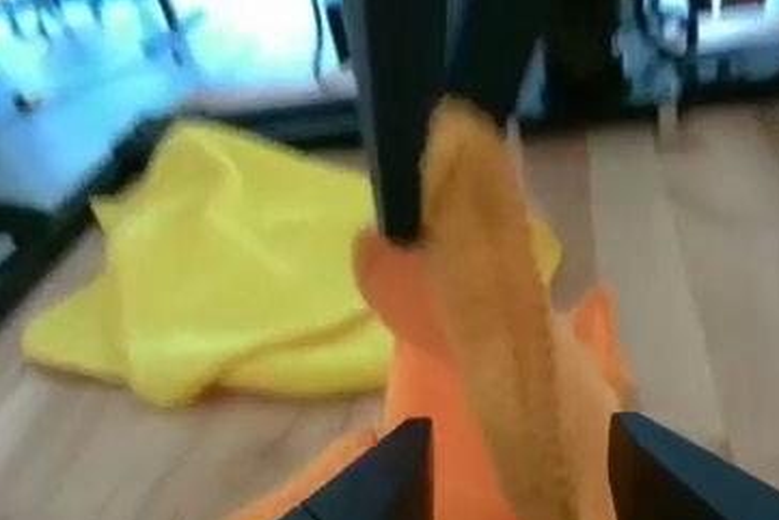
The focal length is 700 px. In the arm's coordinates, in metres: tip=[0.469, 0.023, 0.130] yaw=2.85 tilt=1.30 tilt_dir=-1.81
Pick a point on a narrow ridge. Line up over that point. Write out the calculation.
Narrow ridge: at (510, 361)
Where the gripper would land: (517, 445)
Offset right in the picture ≈ 0.000 m
Offset up in the picture ≈ -0.003 m
Picture right, in the arm's axes = (cos(yaw), sin(yaw)) = (cos(2.85), sin(2.85)) = (-0.958, 0.287)
Picture up, in the arm's axes = (-sin(yaw), cos(yaw)) = (-0.287, -0.958)
Move = offset right × picture right + offset up × picture up = 0.000 × (-0.958, 0.287) + (-0.003) × (-0.287, -0.958) = (0.001, 0.003) m
Target = tip + move = (0.469, 0.023) + (0.001, 0.003) = (0.470, 0.026) m
Length of the move = √(0.001² + 0.003²) = 0.003 m
Lined up before the move (within 0.02 m)? 0.003 < 0.02, so yes
